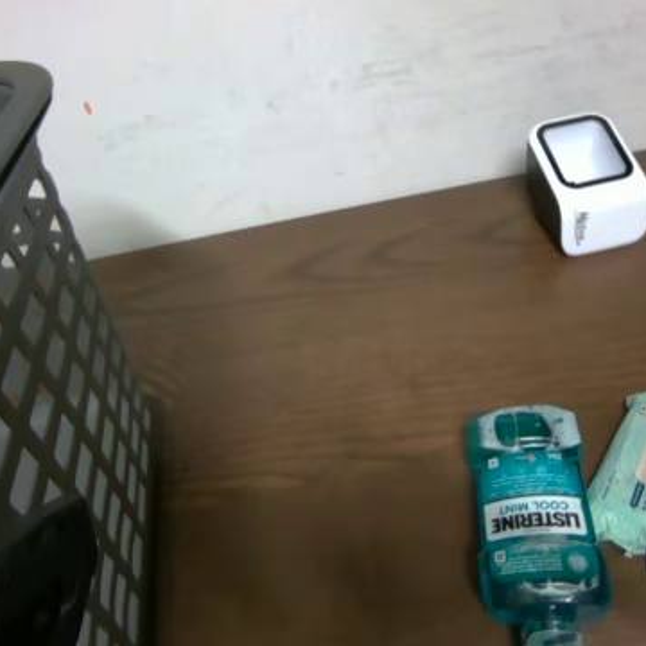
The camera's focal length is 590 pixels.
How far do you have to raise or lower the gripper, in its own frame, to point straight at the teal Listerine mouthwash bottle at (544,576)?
Down: 19 cm.
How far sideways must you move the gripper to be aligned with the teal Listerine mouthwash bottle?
Right: 10 cm.
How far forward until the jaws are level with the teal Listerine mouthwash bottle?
15 cm.
